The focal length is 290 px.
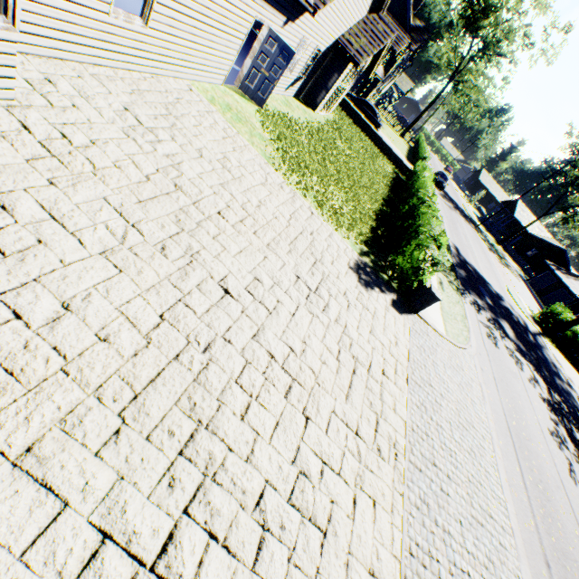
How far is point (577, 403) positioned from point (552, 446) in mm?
10595

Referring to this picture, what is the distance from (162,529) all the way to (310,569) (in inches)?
72.6

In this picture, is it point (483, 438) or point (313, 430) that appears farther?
point (483, 438)

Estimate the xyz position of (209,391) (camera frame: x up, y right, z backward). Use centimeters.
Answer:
(-133, -105, -378)

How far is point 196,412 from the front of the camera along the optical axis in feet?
11.6

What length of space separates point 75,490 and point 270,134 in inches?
427

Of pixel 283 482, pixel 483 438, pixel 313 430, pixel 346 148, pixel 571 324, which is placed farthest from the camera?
pixel 571 324

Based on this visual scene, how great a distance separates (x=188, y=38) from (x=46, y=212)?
22.1 feet

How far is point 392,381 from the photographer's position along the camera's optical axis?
6.55 meters

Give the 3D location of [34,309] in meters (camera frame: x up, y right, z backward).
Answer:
(-0.22, -2.72, -3.09)

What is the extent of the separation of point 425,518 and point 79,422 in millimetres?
5414

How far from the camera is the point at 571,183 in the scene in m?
44.4

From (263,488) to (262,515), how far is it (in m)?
0.25

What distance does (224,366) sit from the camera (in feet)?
13.5

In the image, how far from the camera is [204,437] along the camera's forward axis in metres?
3.44

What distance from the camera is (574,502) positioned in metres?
9.06

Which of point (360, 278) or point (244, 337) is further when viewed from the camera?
point (360, 278)

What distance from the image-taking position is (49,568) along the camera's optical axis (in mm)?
2221

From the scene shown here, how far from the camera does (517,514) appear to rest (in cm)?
665

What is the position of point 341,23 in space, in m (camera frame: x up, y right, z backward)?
(12.75, 2.50, -13.90)

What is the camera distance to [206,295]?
4.63 metres

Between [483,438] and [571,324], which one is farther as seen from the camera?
[571,324]

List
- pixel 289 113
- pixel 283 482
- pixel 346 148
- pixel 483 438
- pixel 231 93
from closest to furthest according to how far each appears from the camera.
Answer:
1. pixel 283 482
2. pixel 483 438
3. pixel 231 93
4. pixel 289 113
5. pixel 346 148
